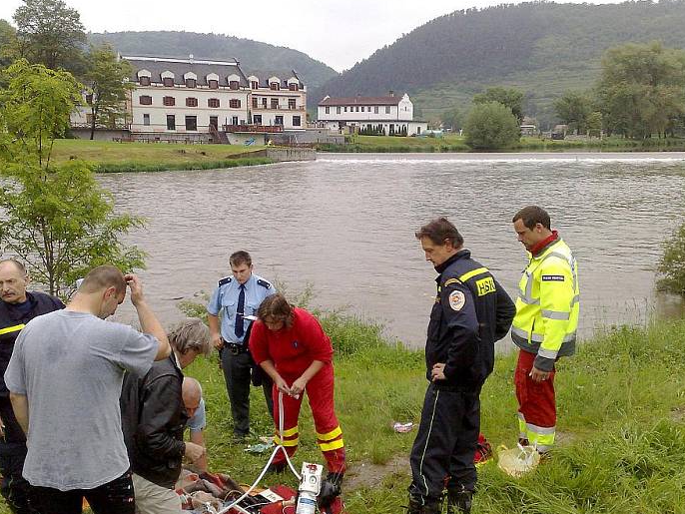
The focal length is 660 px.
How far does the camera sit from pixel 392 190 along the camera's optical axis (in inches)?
1483

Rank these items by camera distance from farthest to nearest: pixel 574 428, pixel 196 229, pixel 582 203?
pixel 582 203 → pixel 196 229 → pixel 574 428

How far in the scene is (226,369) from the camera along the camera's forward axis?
632 centimetres

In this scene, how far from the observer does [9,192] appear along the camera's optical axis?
341 inches

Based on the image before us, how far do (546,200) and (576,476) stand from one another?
29538 mm

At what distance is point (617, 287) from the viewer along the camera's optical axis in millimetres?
15189

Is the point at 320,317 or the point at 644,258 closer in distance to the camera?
the point at 320,317

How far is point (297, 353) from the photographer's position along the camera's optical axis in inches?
201

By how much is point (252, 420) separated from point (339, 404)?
1014mm

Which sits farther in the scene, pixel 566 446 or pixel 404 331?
pixel 404 331

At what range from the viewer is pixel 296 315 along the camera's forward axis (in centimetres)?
502

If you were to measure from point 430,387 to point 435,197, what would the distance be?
30.6 m

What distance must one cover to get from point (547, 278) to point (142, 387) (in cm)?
309

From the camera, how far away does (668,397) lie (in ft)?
21.1

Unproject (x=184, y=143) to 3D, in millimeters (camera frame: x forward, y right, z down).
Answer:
(68904, -16654, -11965)

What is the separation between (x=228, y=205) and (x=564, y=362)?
24.2 m

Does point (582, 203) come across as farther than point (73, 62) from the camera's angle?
No

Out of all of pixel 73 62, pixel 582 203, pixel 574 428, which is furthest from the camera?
pixel 73 62

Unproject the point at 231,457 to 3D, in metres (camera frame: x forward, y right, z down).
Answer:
(5.88, -1.01, 1.82)

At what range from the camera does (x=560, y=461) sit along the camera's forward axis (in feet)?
15.7

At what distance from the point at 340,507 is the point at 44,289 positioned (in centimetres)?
770

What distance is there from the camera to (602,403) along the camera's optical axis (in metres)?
6.33

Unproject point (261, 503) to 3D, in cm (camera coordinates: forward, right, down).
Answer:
(461, -58, 175)
